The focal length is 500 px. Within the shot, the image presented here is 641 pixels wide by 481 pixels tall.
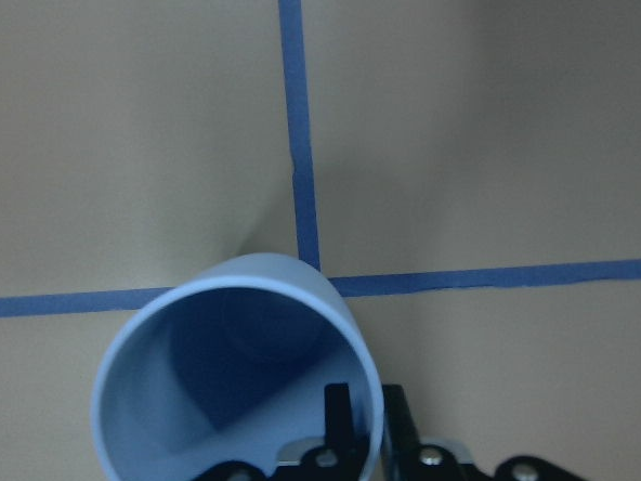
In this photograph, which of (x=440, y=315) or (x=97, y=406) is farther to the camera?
(x=440, y=315)

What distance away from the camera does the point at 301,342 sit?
240mm

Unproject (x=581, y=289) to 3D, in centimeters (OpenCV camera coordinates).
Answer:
(12.3, 2.3, 23.6)

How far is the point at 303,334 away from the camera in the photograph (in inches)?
9.42

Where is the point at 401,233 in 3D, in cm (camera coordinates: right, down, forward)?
(3.8, -0.3, 23.6)

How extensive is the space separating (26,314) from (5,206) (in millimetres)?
54

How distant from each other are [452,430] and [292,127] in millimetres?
167

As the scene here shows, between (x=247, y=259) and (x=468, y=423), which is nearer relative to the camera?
(x=247, y=259)

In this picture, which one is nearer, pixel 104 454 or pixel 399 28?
pixel 104 454

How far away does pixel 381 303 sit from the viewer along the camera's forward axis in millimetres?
242

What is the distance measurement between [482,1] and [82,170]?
19.9 centimetres

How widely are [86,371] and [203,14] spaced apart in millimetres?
182

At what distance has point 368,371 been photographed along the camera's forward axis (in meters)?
0.136

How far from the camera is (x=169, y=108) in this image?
0.233m

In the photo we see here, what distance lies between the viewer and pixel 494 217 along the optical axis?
233 millimetres

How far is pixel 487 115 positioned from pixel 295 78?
8.9 cm

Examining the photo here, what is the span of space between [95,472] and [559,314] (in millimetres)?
247

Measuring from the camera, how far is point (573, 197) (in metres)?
0.230

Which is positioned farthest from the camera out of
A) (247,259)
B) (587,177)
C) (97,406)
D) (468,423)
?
(468,423)

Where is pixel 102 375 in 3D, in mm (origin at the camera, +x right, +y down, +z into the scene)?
(-60, 37, 140)

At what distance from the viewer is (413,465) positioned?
111 millimetres

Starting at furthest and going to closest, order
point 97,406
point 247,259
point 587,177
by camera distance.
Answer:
point 587,177 → point 247,259 → point 97,406

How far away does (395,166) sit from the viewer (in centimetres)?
23.1
